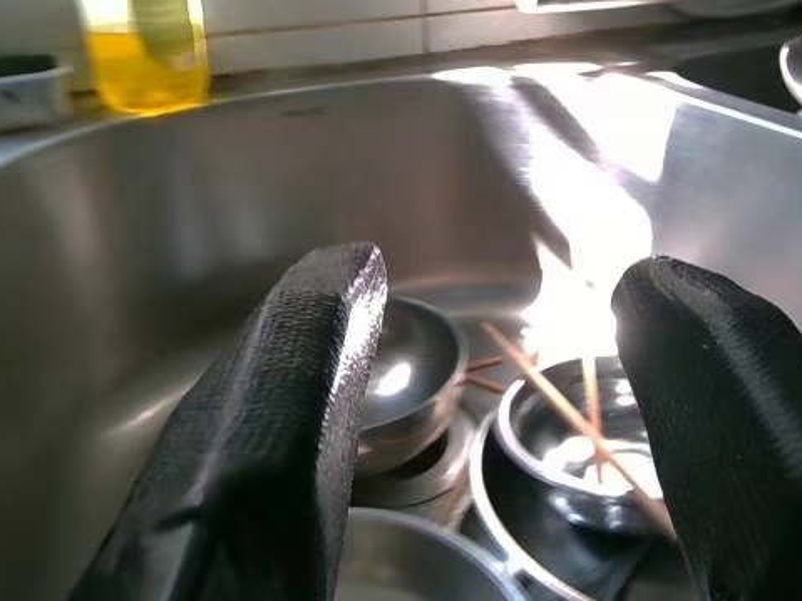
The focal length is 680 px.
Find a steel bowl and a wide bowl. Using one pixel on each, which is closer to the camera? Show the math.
Steel bowl: pixel (421, 359), depth ≈ 45.7 cm
Wide bowl: pixel (406, 565), depth ≈ 29.7 cm
Comparison: 29.7 < 45.7
Answer: wide bowl
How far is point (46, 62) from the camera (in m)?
0.458
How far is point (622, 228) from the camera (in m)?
0.508
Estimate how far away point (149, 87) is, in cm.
44.8
